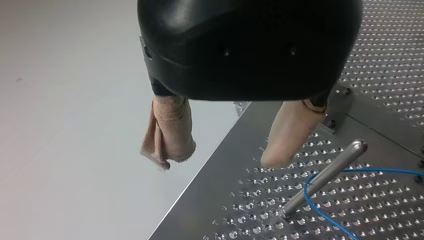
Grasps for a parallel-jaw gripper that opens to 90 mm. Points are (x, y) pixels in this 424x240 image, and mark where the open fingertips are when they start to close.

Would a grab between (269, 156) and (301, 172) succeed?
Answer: No

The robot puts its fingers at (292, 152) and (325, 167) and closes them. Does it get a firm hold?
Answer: No

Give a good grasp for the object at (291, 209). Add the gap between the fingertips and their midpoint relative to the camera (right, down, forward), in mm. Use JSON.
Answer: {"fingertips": [[336, 192], [338, 137]], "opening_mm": 57, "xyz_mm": [104, 29, 259]}

